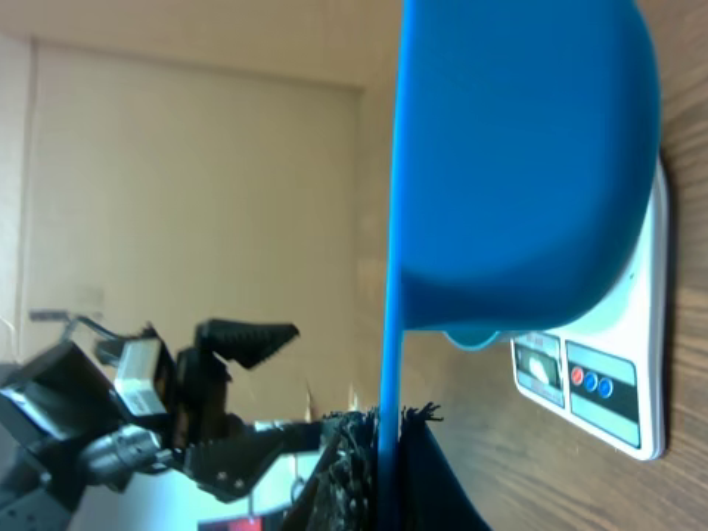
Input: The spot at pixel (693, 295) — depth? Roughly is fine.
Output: around 249 mm
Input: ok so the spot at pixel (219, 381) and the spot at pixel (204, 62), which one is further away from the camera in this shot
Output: the spot at pixel (204, 62)
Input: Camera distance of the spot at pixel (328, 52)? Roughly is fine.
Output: around 849 mm
